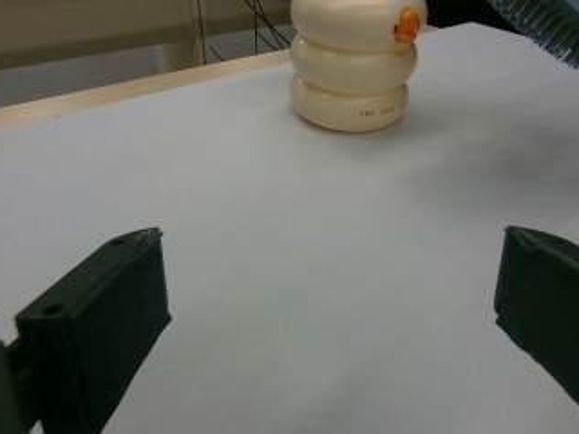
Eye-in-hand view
[INFO] camera-to-surface at (33, 118) distance: 37.9 centimeters
[INFO] the surface at (114, 199) depth estimate: 25.0 centimeters
[INFO] sensor-to-surface at (370, 94) distance: 29.9 centimeters
[INFO] the surface at (169, 31) depth (from camera): 167.5 centimeters
[INFO] farther of the surface at (55, 51) and the surface at (11, 208): The surface at (55, 51)
